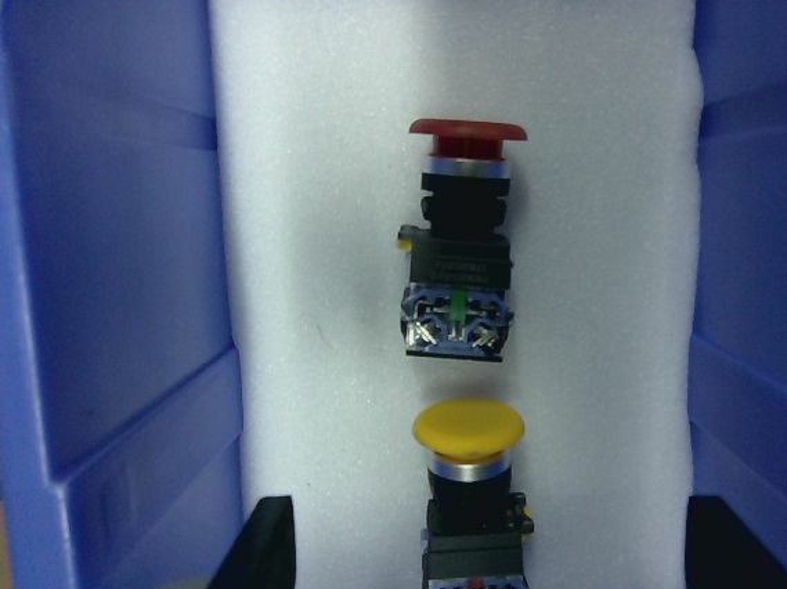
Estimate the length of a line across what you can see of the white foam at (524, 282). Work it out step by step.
Real size ≈ 16.9 cm
Edge pixels: (231, 288), (693, 280)
Size in pixels = √((693 − 231)² + (288 − 280)²) = 462 px
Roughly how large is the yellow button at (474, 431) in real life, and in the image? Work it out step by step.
Real size ≈ 3.7 cm
Edge pixels: (414, 431), (523, 431)
Size in pixels = 523 − 414 = 109 px
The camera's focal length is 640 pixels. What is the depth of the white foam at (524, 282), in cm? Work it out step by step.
Distance = focal length × real size / size in pixels = 640 × 16.9 / 462 = 23.4 cm
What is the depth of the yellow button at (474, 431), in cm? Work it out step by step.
Distance = focal length × real size / size in pixels = 640 × 3.7 / 109 = 21.7 cm
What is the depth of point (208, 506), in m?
0.213
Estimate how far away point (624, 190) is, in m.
0.231
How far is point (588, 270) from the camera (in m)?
0.235
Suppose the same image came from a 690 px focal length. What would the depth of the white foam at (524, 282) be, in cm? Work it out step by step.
Distance = focal length × real size / size in pixels = 690 × 16.9 / 462 = 25.2 cm
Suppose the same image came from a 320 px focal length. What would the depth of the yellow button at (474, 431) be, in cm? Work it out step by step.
Distance = focal length × real size / size in pixels = 320 × 3.7 / 109 = 10.9 cm
